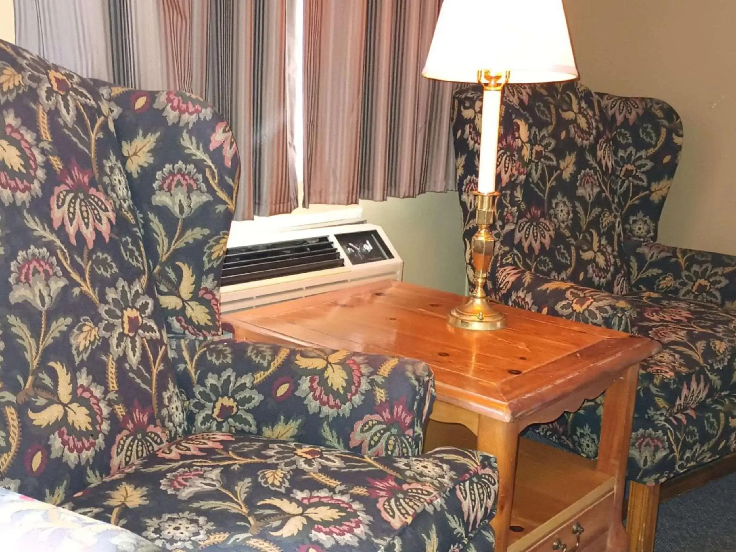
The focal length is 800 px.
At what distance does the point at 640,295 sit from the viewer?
224 cm

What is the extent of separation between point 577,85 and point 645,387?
1029 mm

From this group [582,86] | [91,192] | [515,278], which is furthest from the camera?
[582,86]

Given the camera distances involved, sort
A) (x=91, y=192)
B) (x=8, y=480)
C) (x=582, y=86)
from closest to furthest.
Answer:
1. (x=8, y=480)
2. (x=91, y=192)
3. (x=582, y=86)

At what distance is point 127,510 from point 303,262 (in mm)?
1101

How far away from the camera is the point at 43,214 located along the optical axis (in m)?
1.12

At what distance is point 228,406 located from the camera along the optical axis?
128 centimetres

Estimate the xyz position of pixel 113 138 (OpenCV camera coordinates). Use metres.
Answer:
(-0.41, -0.22, 1.30)

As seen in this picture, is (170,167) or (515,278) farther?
(515,278)

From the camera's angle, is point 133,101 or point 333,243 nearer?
point 133,101

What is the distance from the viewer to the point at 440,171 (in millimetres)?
2376

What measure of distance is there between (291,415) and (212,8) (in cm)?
95

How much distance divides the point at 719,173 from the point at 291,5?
1406 mm

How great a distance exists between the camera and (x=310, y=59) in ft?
6.27

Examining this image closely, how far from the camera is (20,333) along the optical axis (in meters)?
1.06

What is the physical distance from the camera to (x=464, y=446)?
1717 millimetres

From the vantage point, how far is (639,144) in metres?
2.37

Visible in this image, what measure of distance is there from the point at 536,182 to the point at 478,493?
45.2 inches

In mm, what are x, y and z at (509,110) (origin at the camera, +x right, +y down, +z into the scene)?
(353, -415, 2001)

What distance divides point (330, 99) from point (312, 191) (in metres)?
0.23

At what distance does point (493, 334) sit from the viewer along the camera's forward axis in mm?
1548

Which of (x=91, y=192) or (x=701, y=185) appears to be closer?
(x=91, y=192)

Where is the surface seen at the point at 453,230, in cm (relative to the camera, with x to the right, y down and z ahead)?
(28, -15, 265)
